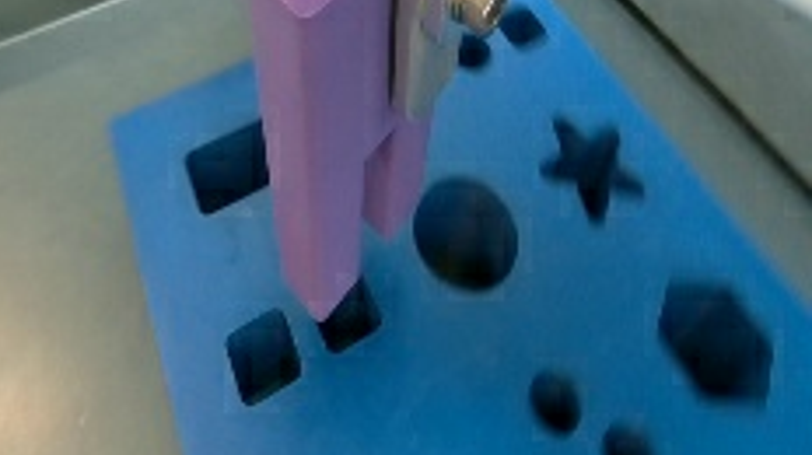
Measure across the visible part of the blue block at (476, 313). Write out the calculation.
Actual size ≈ 23.4 cm
Endpoints: (168, 387), (750, 248)
Size in the image = sqrt((750 - 168)^2 + (387 - 248)^2) = 598 px
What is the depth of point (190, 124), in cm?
24.8
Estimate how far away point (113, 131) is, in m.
0.245
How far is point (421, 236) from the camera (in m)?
0.245
